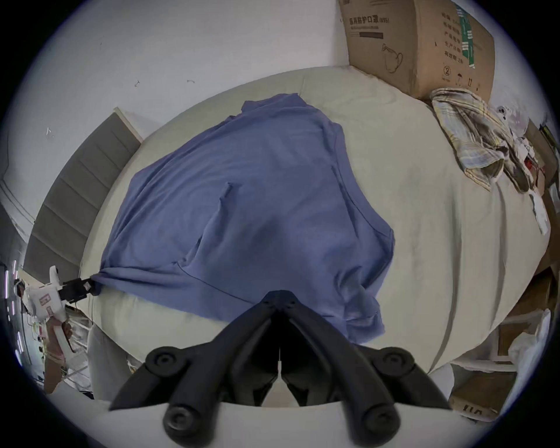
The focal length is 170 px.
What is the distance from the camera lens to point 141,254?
0.794ft

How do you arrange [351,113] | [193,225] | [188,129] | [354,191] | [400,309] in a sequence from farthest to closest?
[188,129] > [351,113] > [193,225] > [354,191] > [400,309]

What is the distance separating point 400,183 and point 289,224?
163 mm

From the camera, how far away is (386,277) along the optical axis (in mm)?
136

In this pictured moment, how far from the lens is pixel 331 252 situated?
0.537 feet

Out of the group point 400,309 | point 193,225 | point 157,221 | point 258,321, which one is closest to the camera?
point 258,321

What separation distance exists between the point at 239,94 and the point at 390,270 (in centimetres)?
80.8

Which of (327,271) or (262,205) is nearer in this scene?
(327,271)

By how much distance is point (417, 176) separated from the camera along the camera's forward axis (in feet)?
0.589

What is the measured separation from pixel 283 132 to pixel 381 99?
31.4cm

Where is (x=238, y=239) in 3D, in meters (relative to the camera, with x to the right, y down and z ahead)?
(-0.050, 0.018, 0.195)

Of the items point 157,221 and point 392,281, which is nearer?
point 392,281

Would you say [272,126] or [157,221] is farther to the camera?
[272,126]

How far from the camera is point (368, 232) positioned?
16.2cm

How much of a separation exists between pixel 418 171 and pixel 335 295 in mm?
216

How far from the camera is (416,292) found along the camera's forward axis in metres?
0.118

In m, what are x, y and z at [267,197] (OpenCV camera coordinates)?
(-0.017, -0.037, 0.219)

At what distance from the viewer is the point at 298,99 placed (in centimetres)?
34.3

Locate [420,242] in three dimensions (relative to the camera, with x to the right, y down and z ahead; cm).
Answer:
(15.5, 2.0, 14.0)

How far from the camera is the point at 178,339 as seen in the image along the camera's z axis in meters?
0.162

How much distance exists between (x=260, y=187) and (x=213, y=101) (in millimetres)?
767

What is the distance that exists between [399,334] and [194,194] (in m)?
0.351

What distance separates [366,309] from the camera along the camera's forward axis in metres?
0.127
